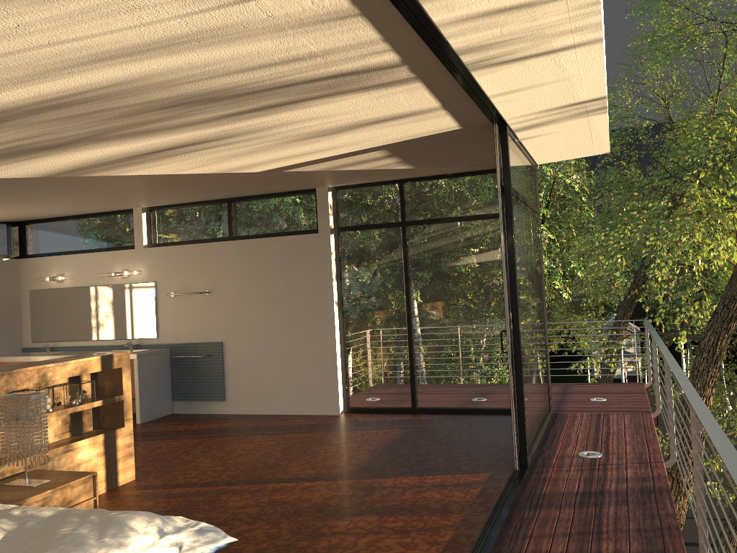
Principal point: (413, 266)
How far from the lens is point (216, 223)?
745 cm

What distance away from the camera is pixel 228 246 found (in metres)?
7.29

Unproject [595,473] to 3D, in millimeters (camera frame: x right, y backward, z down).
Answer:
(1240, -4327, 1404)

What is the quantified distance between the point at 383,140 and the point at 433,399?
3180mm

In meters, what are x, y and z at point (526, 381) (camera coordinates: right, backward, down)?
(0.85, -4.78, 0.86)

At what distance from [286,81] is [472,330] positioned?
13.0 ft

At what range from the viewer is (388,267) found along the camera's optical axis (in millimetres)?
6811

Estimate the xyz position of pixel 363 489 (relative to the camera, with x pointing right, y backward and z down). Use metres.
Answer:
(-0.34, -4.29, 1.50)

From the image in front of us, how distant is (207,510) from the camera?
13.3ft

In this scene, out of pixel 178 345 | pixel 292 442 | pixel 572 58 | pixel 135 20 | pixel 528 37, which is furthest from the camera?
pixel 178 345

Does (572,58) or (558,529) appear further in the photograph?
(572,58)

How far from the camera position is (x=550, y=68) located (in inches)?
147

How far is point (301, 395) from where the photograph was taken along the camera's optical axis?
700 centimetres

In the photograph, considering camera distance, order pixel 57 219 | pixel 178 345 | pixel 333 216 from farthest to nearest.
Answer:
pixel 57 219 > pixel 178 345 > pixel 333 216

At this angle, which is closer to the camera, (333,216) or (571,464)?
(571,464)

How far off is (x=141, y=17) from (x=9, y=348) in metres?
7.35

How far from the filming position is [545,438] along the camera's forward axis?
5323 millimetres

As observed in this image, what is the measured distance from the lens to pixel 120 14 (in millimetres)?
2214

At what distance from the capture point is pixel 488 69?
3.51 metres

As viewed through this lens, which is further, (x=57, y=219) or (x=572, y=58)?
(x=57, y=219)

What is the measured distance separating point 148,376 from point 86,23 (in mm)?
5646

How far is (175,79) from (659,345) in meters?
4.01

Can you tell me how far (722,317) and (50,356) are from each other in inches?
333
